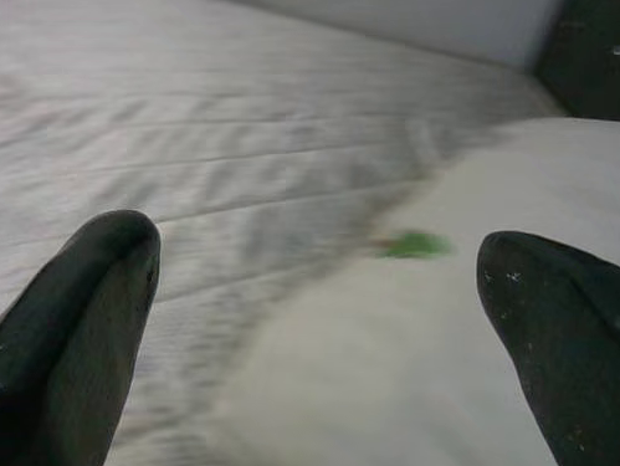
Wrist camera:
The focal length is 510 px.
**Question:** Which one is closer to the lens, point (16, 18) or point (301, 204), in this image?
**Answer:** Comparing point (16, 18) with point (301, 204), the nearer to the camera is point (301, 204).

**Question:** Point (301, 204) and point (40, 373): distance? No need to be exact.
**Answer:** Measured in 3D, the distance from point (301, 204) to point (40, 373) is 50 centimeters.

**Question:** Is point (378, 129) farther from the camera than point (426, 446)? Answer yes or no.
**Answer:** yes

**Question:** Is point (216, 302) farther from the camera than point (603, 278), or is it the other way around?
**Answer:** Looking at point (216, 302) and point (603, 278), the one further back is point (216, 302).

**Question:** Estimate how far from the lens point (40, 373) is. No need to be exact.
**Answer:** The z-distance from the camera to point (40, 373) is 6 centimeters.

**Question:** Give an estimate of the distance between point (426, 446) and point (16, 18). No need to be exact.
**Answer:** The actual distance between point (426, 446) and point (16, 18) is close to 96 centimeters.

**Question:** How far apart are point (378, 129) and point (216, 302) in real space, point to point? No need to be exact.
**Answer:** A straight line from point (378, 129) to point (216, 302) would be 48 centimeters long.

